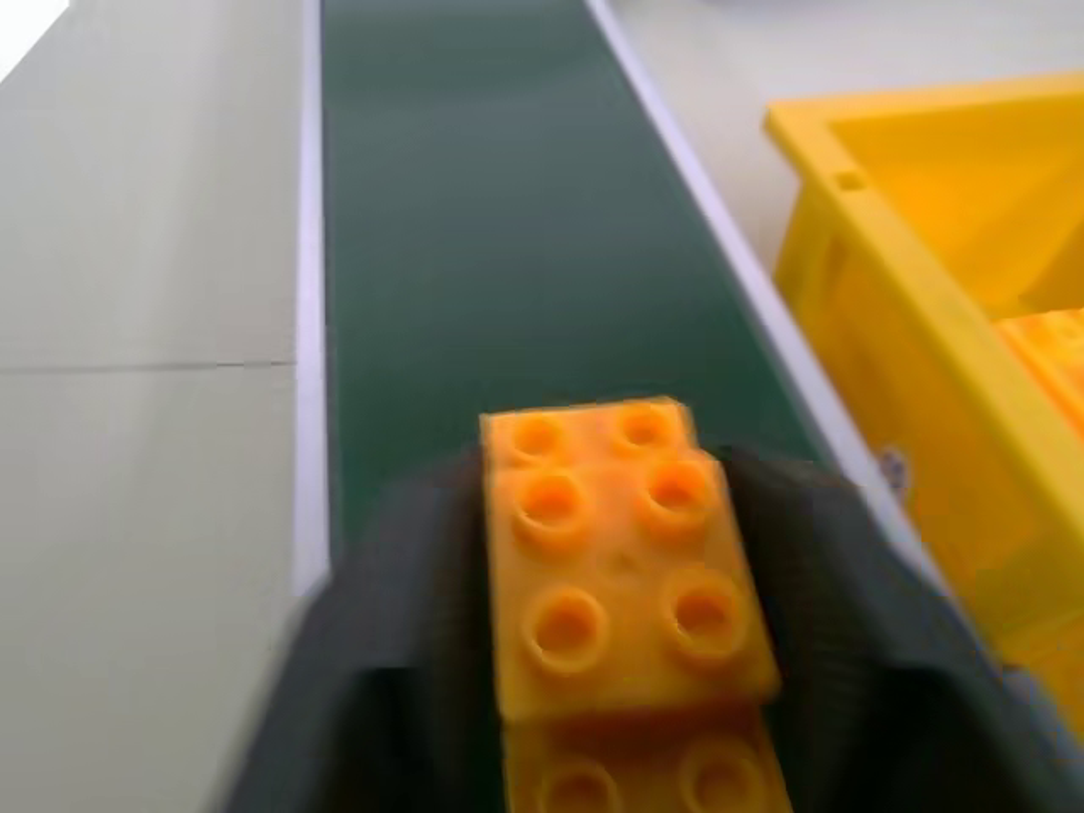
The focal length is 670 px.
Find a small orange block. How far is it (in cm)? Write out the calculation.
Pixel: (627, 610)
Opposite edges: (490, 571), (741, 548)
Apparent span = sqrt((741 - 490)^2 + (571 - 548)^2) = 252 px
Actual span: about 3.1 cm
Distance = focal length * actual span / apparent span = 670 * 3.1 / 252 = 8.2 cm
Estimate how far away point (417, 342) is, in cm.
13.1
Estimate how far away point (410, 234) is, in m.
0.152
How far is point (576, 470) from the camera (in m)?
0.090
